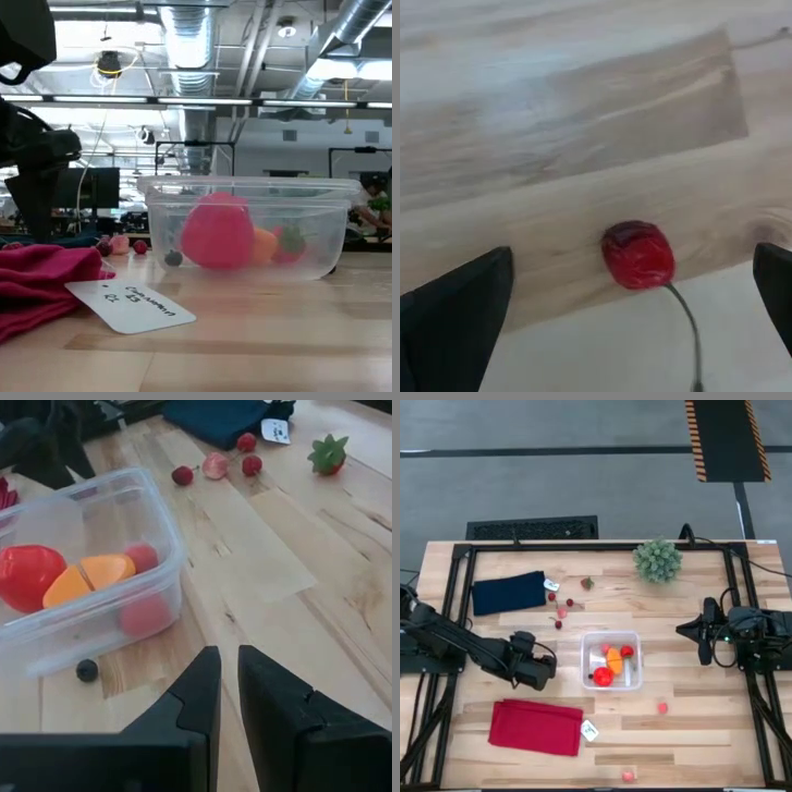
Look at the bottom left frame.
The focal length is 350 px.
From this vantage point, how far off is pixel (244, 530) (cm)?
34 centimetres
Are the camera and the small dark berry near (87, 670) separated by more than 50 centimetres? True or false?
false
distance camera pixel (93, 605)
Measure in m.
0.21 metres
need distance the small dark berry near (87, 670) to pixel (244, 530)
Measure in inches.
7 inches
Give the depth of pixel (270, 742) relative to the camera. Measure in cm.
8 centimetres
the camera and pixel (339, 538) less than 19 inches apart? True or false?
true
